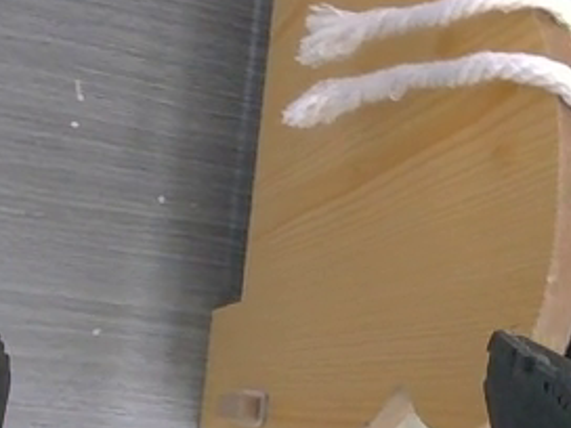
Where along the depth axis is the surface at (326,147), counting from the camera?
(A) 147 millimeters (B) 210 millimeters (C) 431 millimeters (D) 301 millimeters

(D) 301 millimeters

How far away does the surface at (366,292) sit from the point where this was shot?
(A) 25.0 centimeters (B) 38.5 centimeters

(A) 25.0 centimeters

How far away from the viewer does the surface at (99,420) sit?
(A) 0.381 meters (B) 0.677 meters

(A) 0.381 meters

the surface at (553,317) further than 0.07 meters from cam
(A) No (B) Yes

(B) Yes

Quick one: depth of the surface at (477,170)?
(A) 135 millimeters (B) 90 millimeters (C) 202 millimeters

(C) 202 millimeters

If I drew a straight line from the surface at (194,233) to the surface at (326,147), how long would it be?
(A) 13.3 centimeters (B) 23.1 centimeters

(A) 13.3 centimeters

